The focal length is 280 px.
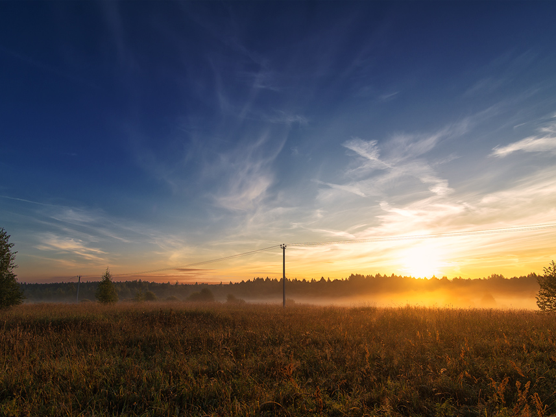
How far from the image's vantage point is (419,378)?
18.2ft

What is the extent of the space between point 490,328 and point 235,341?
9026 mm

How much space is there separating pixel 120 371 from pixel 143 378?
0.93 m

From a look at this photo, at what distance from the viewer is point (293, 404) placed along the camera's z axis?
4.47m

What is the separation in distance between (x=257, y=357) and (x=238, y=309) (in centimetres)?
1306

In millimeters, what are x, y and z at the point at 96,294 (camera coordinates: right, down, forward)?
(-19725, 9574, 31202)

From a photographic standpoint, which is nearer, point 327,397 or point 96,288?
point 327,397

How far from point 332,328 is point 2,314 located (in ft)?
53.3

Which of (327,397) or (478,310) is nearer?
(327,397)

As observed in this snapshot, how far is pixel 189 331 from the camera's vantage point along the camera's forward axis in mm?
9865

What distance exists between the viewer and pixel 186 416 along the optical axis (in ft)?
14.7

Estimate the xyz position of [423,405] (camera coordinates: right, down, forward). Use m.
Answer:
(2.53, 3.41, 4.61)

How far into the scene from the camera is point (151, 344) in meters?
8.91

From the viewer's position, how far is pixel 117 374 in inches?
236

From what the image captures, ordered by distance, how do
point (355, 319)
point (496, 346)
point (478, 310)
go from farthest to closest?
point (478, 310), point (355, 319), point (496, 346)

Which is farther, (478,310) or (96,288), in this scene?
(96,288)

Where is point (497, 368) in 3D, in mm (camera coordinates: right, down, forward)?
(4975, 3634, 5967)

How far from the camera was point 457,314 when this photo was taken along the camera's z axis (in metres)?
12.9

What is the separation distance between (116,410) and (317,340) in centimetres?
568

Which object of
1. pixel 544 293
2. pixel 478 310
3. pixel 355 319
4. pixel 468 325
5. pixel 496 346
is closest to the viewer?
pixel 496 346

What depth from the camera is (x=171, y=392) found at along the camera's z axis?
16.8 ft

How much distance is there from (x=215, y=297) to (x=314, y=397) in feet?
229

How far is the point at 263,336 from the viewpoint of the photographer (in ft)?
30.4
